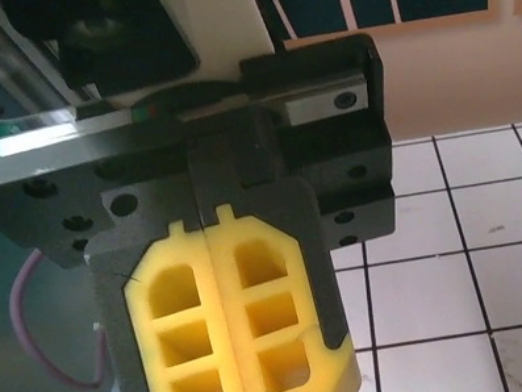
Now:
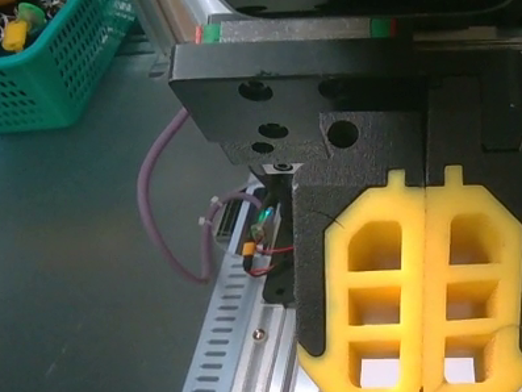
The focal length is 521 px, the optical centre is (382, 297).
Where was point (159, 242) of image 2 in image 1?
[37, 353]
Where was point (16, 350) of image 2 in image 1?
out of view
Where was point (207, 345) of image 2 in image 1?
out of view
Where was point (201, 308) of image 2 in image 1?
out of view
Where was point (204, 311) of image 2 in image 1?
out of view
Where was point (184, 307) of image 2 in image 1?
out of view
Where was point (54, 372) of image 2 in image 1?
out of view
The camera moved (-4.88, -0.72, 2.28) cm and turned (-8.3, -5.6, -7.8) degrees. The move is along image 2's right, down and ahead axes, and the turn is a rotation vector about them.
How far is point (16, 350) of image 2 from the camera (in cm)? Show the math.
Same point in image 1: out of view, so can't triangulate
Depth by eye ≈ 44.2 cm
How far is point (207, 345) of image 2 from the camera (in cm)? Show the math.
Same point in image 1: out of view, so can't triangulate
Depth by eye ≈ 42.3 cm
